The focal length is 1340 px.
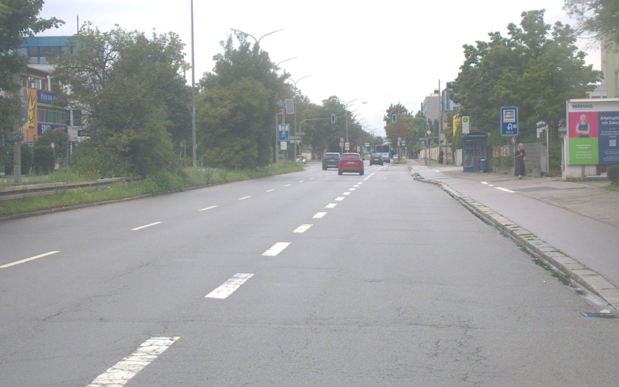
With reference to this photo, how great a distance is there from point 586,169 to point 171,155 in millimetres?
17807

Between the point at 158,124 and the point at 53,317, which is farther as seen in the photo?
the point at 158,124

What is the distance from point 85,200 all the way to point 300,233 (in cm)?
1141

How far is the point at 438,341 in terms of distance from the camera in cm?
1124

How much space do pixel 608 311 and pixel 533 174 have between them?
50.6 m

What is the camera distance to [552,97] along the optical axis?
68207 millimetres

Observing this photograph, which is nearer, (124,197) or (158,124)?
(124,197)

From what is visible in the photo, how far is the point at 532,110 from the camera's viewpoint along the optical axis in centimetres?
7227

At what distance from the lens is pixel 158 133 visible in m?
45.9

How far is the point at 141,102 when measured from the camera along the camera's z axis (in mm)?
45657

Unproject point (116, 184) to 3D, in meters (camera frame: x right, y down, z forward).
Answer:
(-6.03, -0.28, 42.12)

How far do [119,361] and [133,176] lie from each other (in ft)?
116

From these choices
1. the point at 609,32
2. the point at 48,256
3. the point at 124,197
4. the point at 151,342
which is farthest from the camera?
the point at 609,32

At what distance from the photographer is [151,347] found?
10548 mm

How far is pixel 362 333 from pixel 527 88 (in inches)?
2272

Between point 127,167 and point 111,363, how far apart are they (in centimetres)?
3524

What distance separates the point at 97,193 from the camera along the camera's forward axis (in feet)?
122

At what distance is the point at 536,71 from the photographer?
7238cm

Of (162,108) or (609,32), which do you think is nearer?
(609,32)

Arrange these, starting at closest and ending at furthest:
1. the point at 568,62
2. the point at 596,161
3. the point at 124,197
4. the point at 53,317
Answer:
1. the point at 53,317
2. the point at 124,197
3. the point at 596,161
4. the point at 568,62

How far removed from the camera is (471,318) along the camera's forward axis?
509 inches

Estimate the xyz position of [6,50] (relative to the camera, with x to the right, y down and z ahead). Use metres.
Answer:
(-6.46, -3.02, 28.67)

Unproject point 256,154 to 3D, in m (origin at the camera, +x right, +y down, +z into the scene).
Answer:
(-3.11, -2.27, 78.92)
